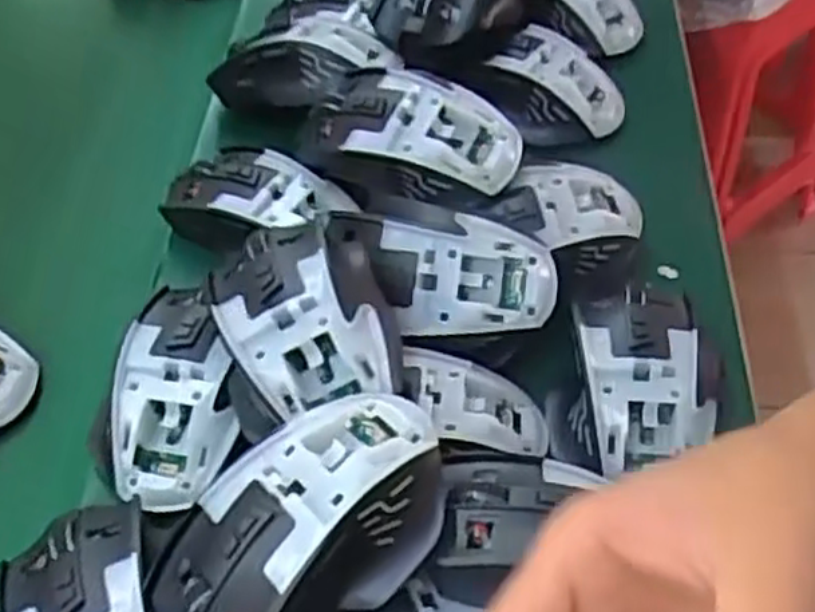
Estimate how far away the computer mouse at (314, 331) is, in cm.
39.6
